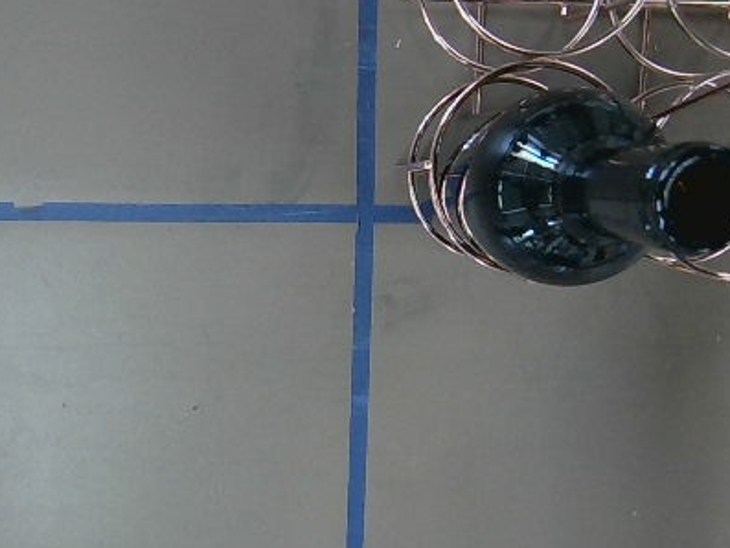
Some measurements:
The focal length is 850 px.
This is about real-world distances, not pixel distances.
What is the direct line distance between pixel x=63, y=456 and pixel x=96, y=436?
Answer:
2.3 centimetres
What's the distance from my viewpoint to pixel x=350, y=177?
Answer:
45.9 centimetres
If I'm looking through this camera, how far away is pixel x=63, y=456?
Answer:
46.6 centimetres
